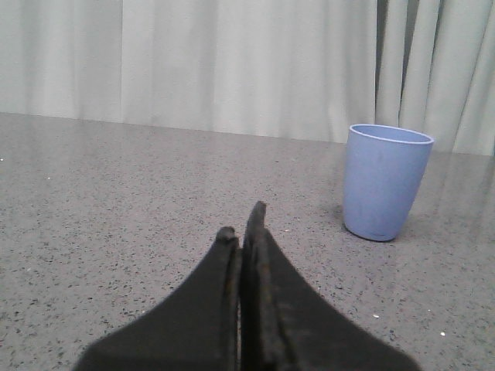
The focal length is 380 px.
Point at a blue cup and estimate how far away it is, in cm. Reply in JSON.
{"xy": [385, 156], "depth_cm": 34.3}
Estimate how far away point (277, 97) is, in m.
0.768
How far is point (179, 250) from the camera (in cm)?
32.8
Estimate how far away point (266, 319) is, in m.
0.074
